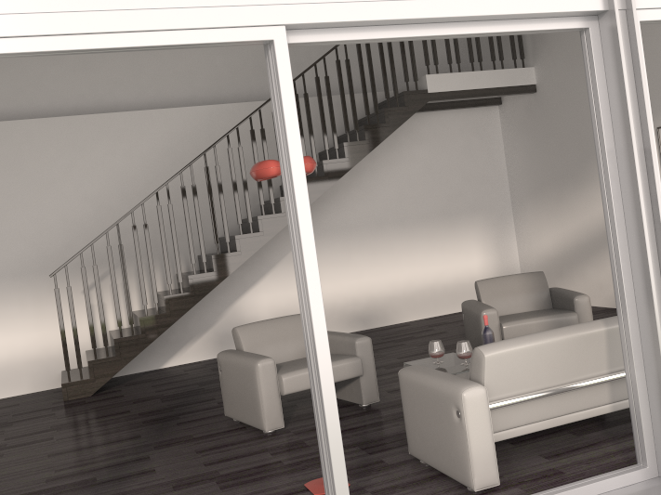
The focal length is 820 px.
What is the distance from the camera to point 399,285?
10.6 metres

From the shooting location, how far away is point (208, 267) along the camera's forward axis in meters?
9.20

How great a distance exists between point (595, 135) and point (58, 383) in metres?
7.30

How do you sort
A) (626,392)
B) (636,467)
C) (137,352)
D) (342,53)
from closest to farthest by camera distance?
(636,467) < (626,392) < (137,352) < (342,53)

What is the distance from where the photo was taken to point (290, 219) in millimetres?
3344

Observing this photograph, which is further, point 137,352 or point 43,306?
point 43,306

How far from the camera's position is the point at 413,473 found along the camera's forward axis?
178 inches

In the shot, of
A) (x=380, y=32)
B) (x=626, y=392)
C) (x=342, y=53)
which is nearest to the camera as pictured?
(x=380, y=32)

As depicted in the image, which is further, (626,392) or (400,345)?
(400,345)

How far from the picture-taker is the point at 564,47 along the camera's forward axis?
9459 millimetres

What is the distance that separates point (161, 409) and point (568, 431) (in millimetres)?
3824

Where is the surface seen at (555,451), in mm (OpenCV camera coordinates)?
(1241, 1128, 4510)

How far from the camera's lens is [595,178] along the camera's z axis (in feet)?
30.4

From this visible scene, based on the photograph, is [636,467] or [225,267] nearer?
[636,467]

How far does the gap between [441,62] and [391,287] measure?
11.8ft

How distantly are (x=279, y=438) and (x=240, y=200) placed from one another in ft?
15.6

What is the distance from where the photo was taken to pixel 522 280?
291 inches

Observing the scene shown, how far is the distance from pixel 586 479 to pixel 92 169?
283 inches

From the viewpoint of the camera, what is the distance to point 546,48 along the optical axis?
32.2 feet

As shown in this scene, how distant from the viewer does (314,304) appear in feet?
10.7

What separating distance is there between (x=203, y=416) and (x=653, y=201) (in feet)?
14.0

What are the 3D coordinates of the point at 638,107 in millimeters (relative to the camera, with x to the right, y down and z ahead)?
(1432, -653, 3741)

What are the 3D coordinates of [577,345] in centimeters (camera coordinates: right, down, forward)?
(128, 51, 420)
